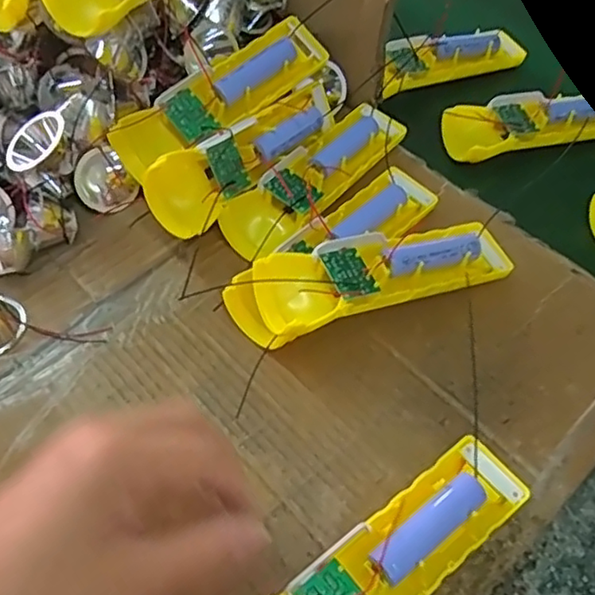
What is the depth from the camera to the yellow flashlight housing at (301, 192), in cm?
44.0
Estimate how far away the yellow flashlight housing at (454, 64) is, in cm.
51.4
